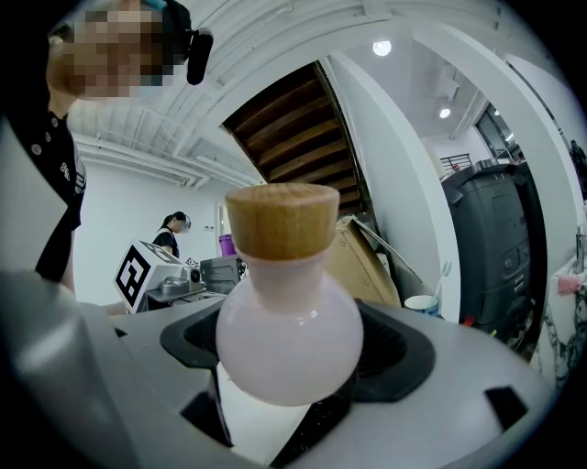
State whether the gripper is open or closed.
The gripper looks partly open, with a rounded object between its black fingers.

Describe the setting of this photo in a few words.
An indoor workspace with white walls

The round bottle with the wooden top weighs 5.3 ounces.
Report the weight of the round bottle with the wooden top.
5.3 ounces

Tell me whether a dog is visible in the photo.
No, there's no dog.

I want to know how far pixel x=373, y=120 is from the camera.
approximately 0.689 m

the bottle at x=289, y=340 or pixel x=381, y=116 nearer to camera
the bottle at x=289, y=340

